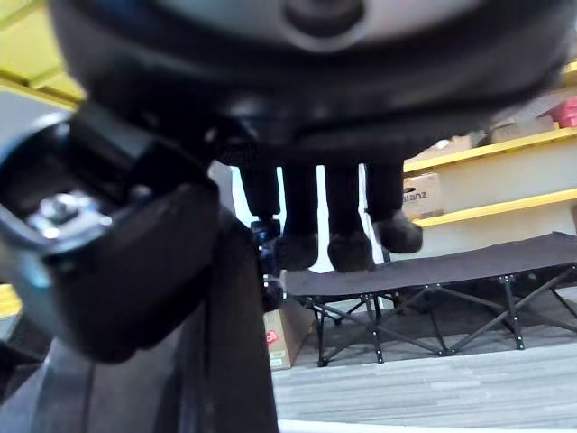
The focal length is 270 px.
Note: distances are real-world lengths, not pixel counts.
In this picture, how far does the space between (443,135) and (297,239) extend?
0.06 meters

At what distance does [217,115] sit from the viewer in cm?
5.4

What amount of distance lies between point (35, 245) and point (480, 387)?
165.4cm

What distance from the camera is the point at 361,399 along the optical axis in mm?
1297

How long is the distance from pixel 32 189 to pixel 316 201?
0.08m

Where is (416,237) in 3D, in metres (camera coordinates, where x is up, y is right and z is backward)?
(-0.007, 0.051, -0.114)

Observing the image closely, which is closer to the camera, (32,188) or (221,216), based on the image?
(32,188)

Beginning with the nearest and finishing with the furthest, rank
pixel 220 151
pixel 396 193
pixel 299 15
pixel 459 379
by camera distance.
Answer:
pixel 299 15
pixel 220 151
pixel 396 193
pixel 459 379

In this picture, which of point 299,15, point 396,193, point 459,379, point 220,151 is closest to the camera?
point 299,15

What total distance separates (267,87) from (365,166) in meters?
0.07

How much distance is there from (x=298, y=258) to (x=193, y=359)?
0.06 meters

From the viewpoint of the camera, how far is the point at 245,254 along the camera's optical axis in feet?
0.24

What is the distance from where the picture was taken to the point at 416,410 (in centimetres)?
116.8

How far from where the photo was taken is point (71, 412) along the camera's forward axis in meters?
0.05

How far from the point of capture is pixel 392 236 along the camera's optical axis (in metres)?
0.11

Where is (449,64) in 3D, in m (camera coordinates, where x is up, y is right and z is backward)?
(0.027, 0.027, -0.047)

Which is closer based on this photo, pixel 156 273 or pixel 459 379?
pixel 156 273

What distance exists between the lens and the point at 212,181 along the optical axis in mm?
64

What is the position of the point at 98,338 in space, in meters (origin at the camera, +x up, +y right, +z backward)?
(-0.021, -0.034, -0.048)

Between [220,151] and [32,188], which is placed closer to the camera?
[32,188]

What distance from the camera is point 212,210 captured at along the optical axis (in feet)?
0.20

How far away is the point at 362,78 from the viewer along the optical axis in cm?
4.8
